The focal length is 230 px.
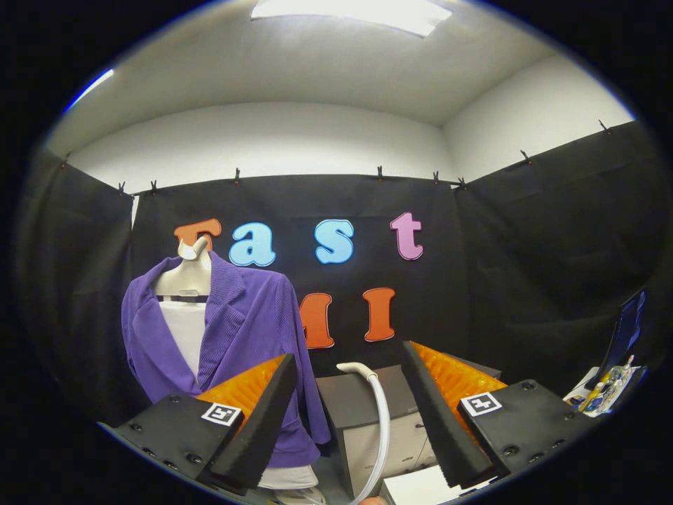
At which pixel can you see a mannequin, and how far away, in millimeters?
[188,277], 413 millimeters

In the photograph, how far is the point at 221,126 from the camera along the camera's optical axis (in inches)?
51.19

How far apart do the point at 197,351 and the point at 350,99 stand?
2150 mm

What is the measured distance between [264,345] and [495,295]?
4.249 feet

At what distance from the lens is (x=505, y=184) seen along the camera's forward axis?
1.088 m

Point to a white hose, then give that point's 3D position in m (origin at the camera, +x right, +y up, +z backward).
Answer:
(382,421), at (0.101, -0.448, -0.385)

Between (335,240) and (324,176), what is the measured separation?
455mm

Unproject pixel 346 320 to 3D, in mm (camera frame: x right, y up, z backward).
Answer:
(49, -389, -1108)

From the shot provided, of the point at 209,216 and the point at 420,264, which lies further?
the point at 420,264

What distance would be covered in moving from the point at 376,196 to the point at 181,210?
1134mm

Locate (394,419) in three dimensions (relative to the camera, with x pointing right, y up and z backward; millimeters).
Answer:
(132, -454, -393)

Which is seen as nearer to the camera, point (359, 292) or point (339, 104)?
point (359, 292)

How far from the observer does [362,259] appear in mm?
1192

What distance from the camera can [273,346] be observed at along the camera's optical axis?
15.70 inches

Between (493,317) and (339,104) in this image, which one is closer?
(493,317)

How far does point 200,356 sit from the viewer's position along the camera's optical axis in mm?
344

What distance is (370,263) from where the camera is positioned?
1197 millimetres

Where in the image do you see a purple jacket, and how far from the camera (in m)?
[244,337], 0.386 m

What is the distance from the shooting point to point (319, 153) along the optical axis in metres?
1.392

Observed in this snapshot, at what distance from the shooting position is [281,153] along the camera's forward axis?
4.369 ft
